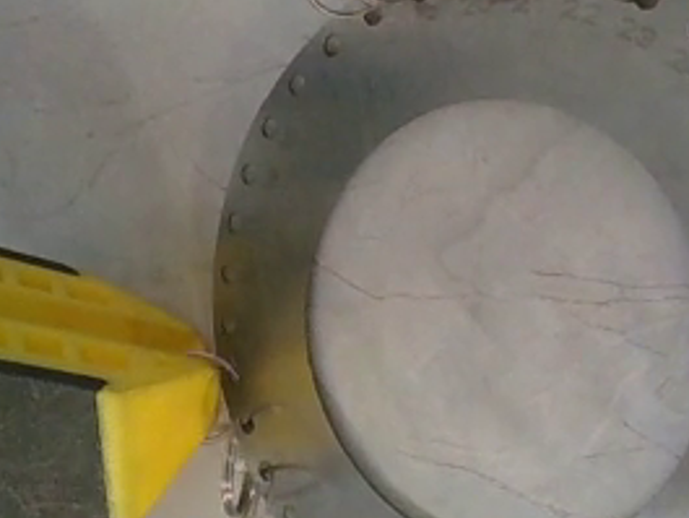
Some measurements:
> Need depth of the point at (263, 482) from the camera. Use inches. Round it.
9 in
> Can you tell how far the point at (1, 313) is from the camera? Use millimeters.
222 mm
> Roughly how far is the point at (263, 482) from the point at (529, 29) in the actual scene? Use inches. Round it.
5 in
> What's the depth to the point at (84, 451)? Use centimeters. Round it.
19 cm
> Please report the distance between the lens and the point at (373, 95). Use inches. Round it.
8 in
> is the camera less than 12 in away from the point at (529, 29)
yep
